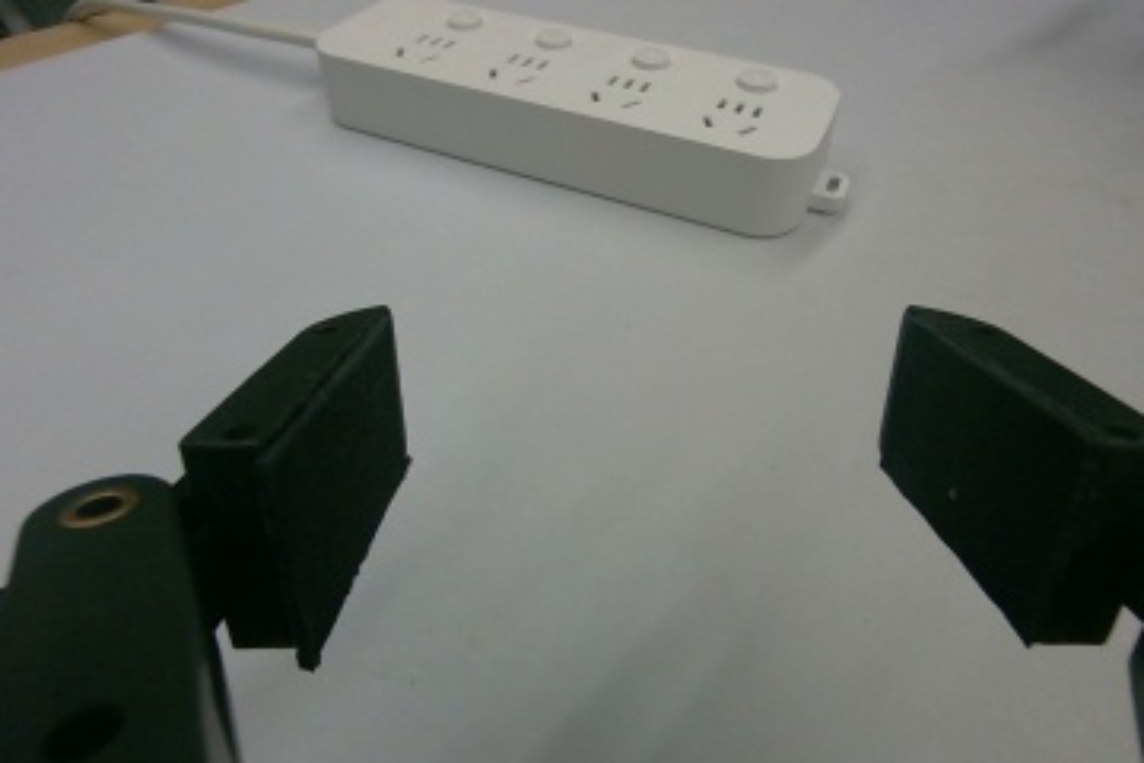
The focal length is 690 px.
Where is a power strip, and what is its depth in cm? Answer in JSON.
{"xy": [678, 131], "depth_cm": 23.3}
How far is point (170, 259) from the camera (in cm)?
23.6
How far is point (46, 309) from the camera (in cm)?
21.8
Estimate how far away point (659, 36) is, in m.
0.362
